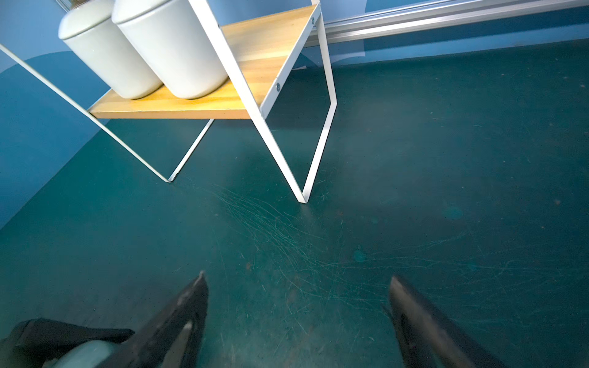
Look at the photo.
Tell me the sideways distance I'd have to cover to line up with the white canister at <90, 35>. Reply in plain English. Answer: The lateral offset of the white canister at <90, 35> from the gripper fingertips is 216 mm to the left.
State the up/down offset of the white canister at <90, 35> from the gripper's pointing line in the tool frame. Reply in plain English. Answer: Relative to where the jaws point in the wrist view, the white canister at <90, 35> is 113 mm up.
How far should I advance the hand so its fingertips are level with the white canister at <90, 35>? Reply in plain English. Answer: Along the tool axis, the white canister at <90, 35> sits beyond the tool tip by 189 mm.
